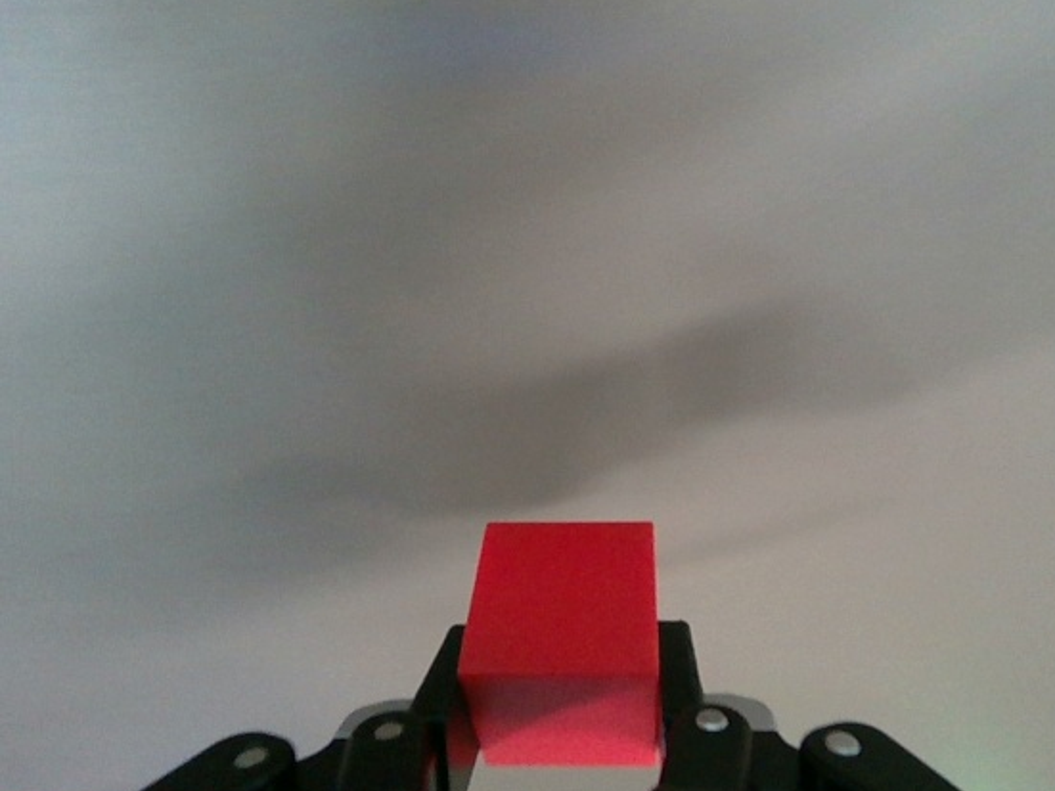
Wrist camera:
### Tell me how wide the red cube is. Roughly is fine.
0.04 meters

